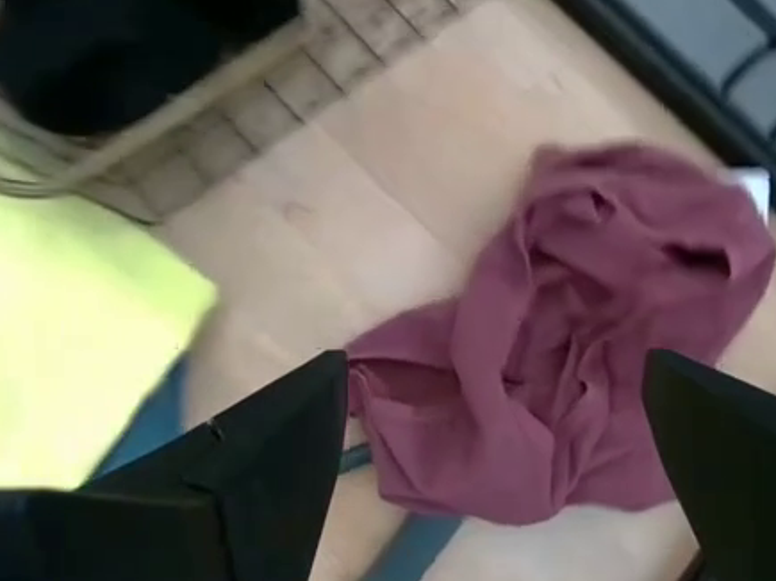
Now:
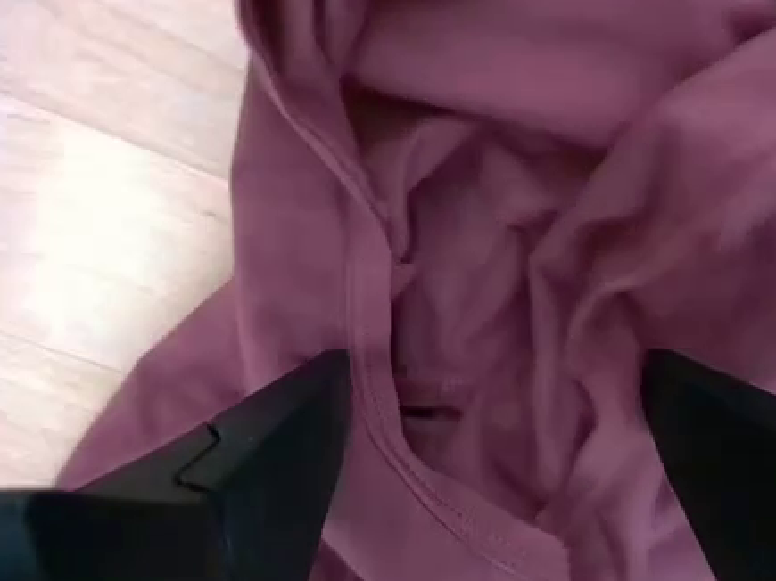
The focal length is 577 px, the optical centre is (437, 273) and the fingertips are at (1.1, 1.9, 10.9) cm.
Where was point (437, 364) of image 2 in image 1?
[522, 361]
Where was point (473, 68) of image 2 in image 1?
[578, 253]
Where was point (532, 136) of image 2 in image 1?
[587, 280]
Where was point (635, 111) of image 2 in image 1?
[627, 282]
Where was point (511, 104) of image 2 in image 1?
[585, 267]
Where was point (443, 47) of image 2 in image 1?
[571, 243]
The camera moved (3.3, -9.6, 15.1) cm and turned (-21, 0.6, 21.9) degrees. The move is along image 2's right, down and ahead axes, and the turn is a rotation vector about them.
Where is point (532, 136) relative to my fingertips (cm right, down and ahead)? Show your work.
Match in image 1: (587, 280)
Lens distortion: small
Without the rotation = (587, 280) rotated by (21, -0.6, -21.9) degrees = (542, 3)
Parallax in y = 3 - 136 = -133 px
Pixels from centre = 3 - 273 = -270 px
Depth = (focal length * move down - pixels from centre * move ahead) / parallax = (577 * (-9.6) - (-270) * 15.1) / (-133) = (-5539.2 - (-4077)) / (-133) = -1462.2 / (-133) = 11.0 cm
Right of the camera = (x - centre x) * depth / focal length = (532 - 437) * 11.0 / 577 = 1.8 cm
Down from the camera = (y - centre y) * depth / focal length = (136 - 273) * 11.0 / 577 = -2.6 cm
Offset = (right, down, depth) - fingertips = (1.8, -2.6, 11.0) - (1.1, 1.9, 10.9) = (0.7, -4.5, 0.1) cm
Would closing now pinch that exact spot? no
